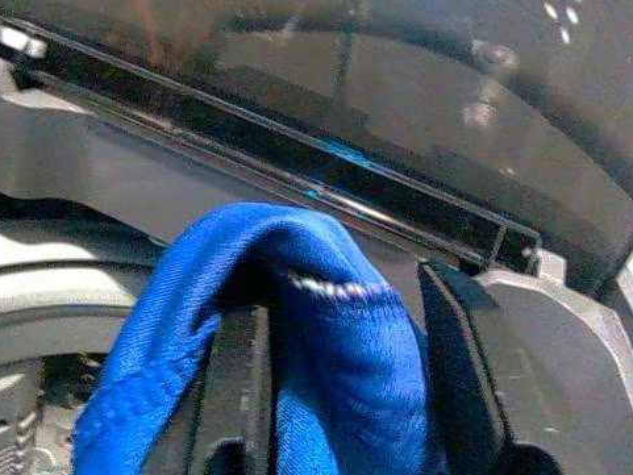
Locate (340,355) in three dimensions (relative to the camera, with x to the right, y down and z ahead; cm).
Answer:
(0.4, 1.8, 8.4)

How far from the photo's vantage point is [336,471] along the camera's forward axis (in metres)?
0.086

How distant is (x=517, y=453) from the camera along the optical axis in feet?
0.226

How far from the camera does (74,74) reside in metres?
0.311

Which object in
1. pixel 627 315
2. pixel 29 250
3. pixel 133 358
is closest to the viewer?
pixel 133 358

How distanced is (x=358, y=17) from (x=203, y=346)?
234mm

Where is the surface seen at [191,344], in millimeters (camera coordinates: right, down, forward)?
(-19, 16, 79)

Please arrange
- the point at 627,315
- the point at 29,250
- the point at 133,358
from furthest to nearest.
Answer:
the point at 29,250
the point at 627,315
the point at 133,358

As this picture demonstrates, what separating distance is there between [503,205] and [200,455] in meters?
0.250

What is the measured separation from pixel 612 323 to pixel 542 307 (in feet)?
0.116

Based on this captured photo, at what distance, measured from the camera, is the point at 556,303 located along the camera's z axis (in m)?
0.245

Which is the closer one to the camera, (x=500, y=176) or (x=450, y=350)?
(x=450, y=350)

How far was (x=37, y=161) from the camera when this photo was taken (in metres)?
0.313

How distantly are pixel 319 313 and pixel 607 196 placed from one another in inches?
9.65

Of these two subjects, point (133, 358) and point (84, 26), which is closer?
point (133, 358)

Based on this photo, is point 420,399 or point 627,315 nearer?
point 420,399

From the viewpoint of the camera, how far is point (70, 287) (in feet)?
1.228

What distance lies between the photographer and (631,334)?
0.255 m

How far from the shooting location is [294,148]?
29.3 cm

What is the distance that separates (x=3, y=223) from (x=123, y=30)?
163 millimetres

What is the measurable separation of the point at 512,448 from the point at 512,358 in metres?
0.015

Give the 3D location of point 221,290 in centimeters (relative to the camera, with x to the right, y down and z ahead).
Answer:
(-1.5, 0.8, 8.4)

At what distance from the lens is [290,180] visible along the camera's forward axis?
11.49 inches
